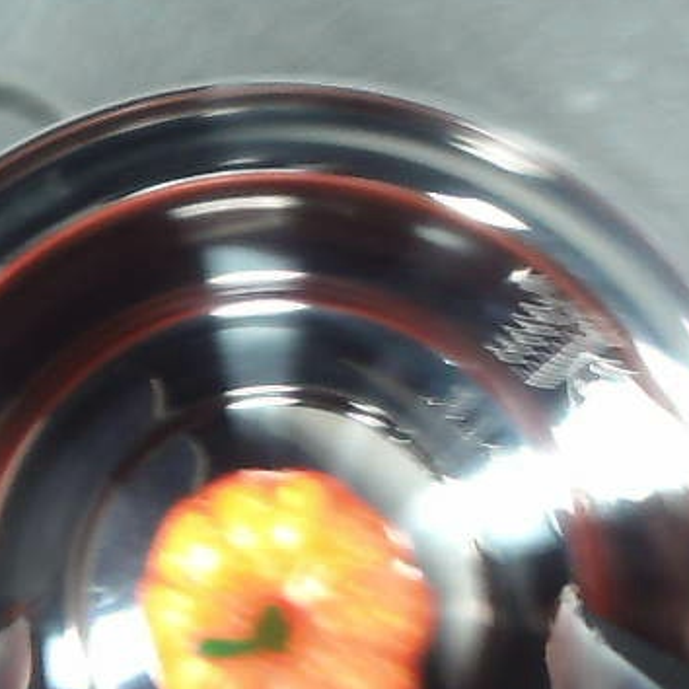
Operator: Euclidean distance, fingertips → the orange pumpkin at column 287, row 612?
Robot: The orange pumpkin at column 287, row 612 lies roughly 3.2 in from the fingertips.
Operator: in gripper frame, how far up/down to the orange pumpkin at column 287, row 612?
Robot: The TCP, moving up or down in the tool frame to center on the orange pumpkin at column 287, row 612, needs to go 1.6 in down.
